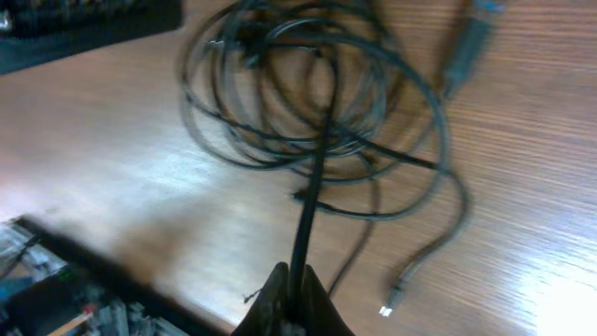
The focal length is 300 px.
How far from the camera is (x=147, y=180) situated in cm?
30.4

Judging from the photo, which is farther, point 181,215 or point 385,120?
point 181,215

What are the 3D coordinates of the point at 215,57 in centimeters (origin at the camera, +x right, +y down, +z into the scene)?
(-6.1, -8.2, 22.7)

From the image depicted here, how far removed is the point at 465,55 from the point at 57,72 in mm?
397

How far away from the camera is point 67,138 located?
1.172 ft

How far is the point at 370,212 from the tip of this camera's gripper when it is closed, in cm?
11.6

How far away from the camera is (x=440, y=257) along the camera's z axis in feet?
0.608

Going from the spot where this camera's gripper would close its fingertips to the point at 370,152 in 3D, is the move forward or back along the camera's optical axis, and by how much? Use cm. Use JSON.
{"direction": "forward", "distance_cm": 9.5}

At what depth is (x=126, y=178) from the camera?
32.1cm

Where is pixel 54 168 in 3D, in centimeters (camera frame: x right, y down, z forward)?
(-31.6, 0.2, 39.3)

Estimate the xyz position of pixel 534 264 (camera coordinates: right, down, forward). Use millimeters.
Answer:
(129, 53, 162)

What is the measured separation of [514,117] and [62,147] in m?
0.452

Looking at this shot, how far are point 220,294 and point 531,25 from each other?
0.307 m

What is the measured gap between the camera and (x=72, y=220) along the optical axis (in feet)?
1.332

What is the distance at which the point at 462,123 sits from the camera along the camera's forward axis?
0.162 metres

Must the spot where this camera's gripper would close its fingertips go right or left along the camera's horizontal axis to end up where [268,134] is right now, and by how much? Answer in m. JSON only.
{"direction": "left", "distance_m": 0.020}

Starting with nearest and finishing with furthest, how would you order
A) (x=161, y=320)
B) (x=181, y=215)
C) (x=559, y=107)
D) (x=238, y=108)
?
1. (x=559, y=107)
2. (x=238, y=108)
3. (x=181, y=215)
4. (x=161, y=320)

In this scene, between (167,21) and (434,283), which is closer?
(167,21)

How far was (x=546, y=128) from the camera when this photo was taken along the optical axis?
145 millimetres

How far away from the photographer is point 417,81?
0.165m

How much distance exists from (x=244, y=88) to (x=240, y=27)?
0.041 metres

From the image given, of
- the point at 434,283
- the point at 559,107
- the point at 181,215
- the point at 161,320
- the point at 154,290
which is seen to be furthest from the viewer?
the point at 154,290

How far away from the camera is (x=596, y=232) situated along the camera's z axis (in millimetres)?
147

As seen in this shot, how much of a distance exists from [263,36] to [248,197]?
12.1 centimetres

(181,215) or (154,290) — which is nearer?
(181,215)

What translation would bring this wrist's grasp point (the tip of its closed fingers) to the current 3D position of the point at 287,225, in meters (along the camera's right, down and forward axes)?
(-0.006, 0.010, 0.140)

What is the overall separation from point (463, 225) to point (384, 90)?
0.091 m
